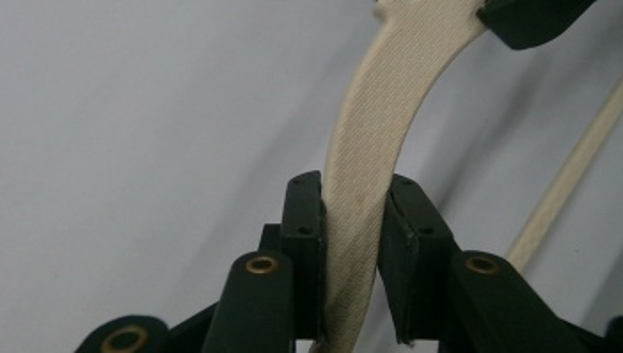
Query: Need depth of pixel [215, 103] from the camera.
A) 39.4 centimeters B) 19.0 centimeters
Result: B) 19.0 centimeters
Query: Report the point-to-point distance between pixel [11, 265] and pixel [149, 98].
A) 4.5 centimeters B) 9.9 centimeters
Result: B) 9.9 centimeters
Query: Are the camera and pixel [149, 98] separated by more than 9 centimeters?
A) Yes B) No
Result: A) Yes
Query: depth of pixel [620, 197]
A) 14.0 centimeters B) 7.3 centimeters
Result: A) 14.0 centimeters
